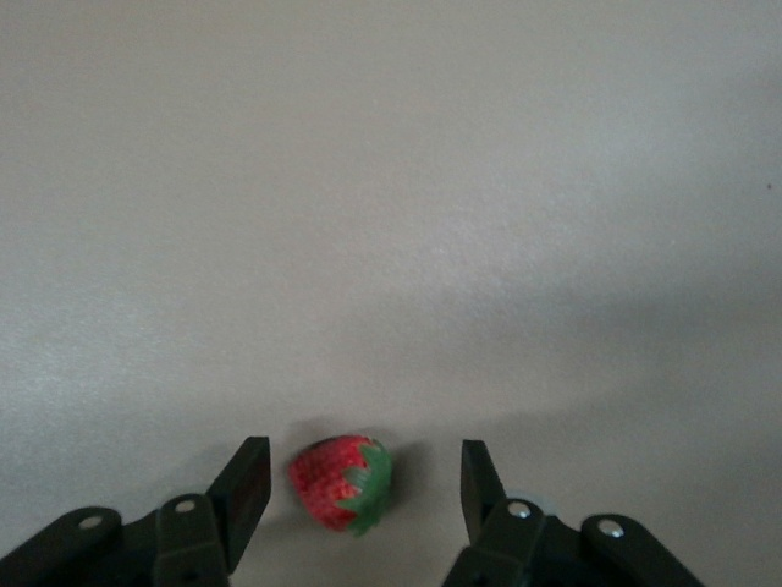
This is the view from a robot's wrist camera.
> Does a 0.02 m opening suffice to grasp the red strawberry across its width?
Nope
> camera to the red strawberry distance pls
0.152 m
